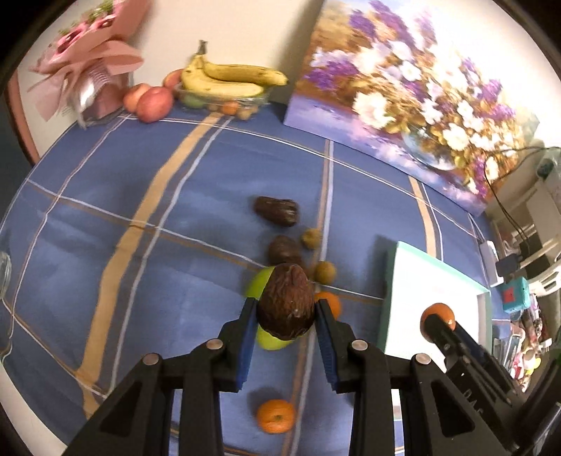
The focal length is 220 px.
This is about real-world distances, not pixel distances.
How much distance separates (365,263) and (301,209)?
0.367 feet

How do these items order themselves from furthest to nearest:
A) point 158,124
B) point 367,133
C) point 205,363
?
point 367,133
point 158,124
point 205,363

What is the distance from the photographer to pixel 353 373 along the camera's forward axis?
63 mm

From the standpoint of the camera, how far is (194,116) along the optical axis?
33.2 centimetres

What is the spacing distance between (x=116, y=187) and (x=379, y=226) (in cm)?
39.4

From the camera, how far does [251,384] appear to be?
0.18 m

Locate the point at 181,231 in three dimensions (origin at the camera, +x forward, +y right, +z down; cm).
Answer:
(22.9, -11.9, -1.8)

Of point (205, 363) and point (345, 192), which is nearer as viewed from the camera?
point (205, 363)

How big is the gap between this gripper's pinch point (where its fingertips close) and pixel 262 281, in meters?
0.07

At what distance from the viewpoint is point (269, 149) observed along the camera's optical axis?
0.32 metres

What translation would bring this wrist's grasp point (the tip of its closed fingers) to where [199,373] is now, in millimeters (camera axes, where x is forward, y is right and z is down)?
(-73, -27, 7)

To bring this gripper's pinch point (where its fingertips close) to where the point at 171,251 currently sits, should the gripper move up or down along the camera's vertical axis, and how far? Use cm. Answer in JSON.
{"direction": "up", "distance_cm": 2.9}

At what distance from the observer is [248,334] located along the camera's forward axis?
0.09 m

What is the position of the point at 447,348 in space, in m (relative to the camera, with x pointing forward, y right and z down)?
(0.104, 0.114, 0.071)

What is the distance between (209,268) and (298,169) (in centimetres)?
19.7

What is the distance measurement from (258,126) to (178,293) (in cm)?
31.4

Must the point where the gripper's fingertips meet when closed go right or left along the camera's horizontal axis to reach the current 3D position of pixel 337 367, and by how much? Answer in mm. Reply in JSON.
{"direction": "right", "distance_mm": 19}

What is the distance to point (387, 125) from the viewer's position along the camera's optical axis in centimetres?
33.2

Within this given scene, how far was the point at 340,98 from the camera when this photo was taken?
0.31m

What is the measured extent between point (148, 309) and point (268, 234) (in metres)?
0.16

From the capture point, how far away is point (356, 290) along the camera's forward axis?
0.25 m

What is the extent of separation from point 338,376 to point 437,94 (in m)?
0.47

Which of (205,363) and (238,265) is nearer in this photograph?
(205,363)

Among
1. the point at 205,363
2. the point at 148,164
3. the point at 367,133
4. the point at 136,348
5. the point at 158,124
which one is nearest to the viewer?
the point at 205,363

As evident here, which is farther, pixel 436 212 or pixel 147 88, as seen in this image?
pixel 436 212

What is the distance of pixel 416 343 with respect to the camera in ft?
0.76

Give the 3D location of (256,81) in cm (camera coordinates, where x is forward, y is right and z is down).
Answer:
(30.8, -5.0, -30.3)
